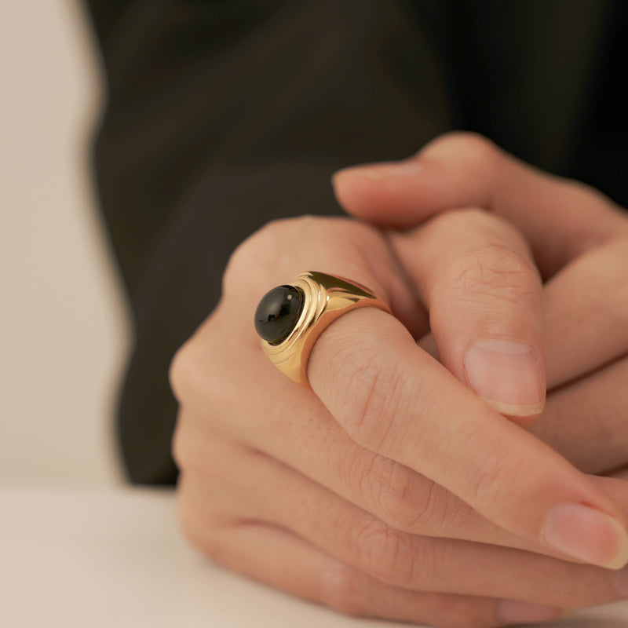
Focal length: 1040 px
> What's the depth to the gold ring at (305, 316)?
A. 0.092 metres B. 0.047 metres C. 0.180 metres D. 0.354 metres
C
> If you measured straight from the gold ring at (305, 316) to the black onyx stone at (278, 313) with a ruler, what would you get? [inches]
0.2 inches
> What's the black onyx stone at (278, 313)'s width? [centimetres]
0.7 centimetres
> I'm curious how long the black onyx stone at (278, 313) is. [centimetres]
1.1 centimetres
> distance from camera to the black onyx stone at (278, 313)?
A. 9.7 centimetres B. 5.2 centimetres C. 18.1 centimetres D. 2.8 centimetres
C
